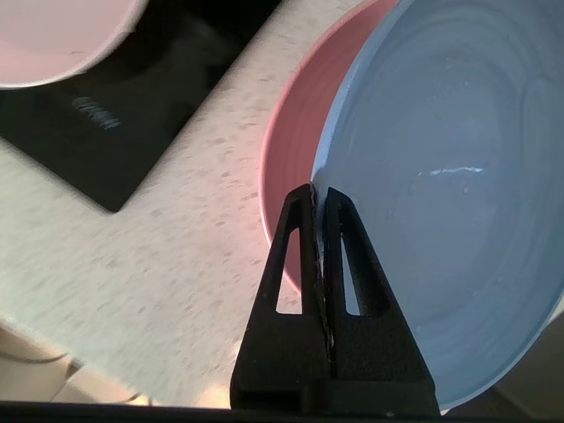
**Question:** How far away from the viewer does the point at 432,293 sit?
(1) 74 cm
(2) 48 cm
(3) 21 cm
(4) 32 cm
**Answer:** 3

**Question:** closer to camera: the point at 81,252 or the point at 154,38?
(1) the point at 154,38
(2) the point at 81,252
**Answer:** 1

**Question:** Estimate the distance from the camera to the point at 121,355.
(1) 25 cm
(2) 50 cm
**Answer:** 1

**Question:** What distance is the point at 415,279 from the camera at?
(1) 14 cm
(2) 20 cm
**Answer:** 2

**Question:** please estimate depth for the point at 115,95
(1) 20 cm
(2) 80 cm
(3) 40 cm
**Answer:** 1

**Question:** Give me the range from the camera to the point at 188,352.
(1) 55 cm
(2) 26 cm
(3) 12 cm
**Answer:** 2

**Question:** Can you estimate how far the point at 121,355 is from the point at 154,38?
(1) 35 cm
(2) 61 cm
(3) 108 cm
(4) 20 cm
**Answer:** 4

